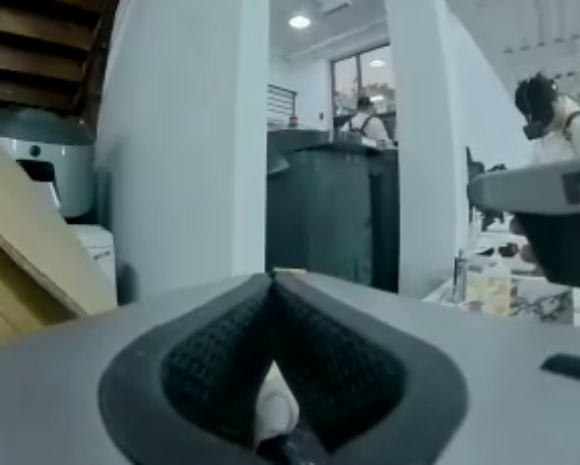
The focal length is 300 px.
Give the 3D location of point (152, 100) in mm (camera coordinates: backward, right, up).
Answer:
(-1045, -548, 497)

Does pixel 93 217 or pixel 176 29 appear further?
pixel 93 217

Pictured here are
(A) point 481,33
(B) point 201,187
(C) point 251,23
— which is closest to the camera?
(C) point 251,23

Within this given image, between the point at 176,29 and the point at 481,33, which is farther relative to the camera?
the point at 481,33

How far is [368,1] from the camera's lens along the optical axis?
14.891ft

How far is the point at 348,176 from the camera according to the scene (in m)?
1.048

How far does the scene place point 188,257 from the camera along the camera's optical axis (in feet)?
2.818

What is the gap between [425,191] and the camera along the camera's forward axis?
1.198m

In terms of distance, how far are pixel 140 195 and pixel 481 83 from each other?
5.473m

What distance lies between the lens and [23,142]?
2.834 feet

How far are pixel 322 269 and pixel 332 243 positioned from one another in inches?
3.50

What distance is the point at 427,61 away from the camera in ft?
3.535

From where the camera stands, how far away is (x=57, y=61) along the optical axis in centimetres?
137.6

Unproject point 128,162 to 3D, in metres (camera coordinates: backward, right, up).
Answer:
(-1.277, -0.750, 0.289)

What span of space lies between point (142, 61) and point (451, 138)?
1406mm

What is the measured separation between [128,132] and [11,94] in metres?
1.056

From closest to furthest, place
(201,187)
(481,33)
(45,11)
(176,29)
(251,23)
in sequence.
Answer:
1. (251,23)
2. (201,187)
3. (176,29)
4. (45,11)
5. (481,33)

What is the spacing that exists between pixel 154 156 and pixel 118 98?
824 millimetres

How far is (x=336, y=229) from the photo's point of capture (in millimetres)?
1010

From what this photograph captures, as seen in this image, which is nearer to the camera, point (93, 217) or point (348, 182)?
point (348, 182)

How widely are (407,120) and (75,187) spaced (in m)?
1.403

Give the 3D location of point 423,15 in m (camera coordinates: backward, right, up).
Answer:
(-1.034, 0.611, 0.898)

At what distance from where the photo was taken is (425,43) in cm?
106.3
